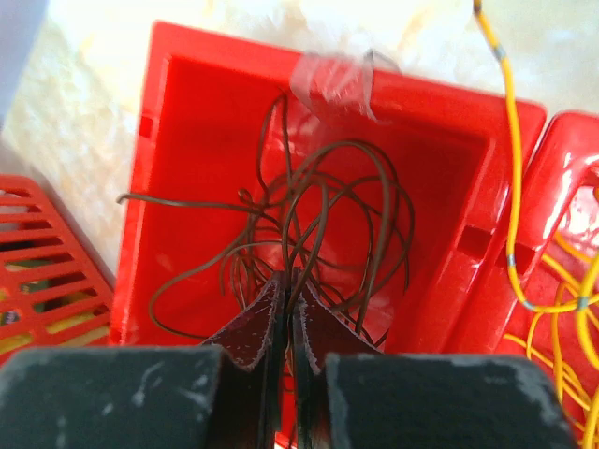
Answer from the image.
How far does the camera sit from the red tray located at (178, 131) in cm?

13.3 centimeters

Tell me the distance from the viewpoint to the spot at pixel (32, 304). Answer in cm.

20.3 centimeters

Which object, the spot at pixel (143, 199) or the spot at pixel (181, 245), has more distance to the camera?

The spot at pixel (181, 245)

What is the depth value of the spot at pixel (195, 308) in cm?

18.2 centimeters

how far between the spot at pixel (32, 304) and the red tray located at (178, 131)
Answer in cm.

14.9 centimeters

From this vantage point, how far off is the spot at pixel (537, 331) in cm?

15.3 centimeters

Tell me the distance from the viewpoint to the spot at pixel (487, 176). Answer in cm.

8.8 centimeters

How far is the spot at pixel (9, 152) from me, looking through this camera in cm?

28.3 centimeters

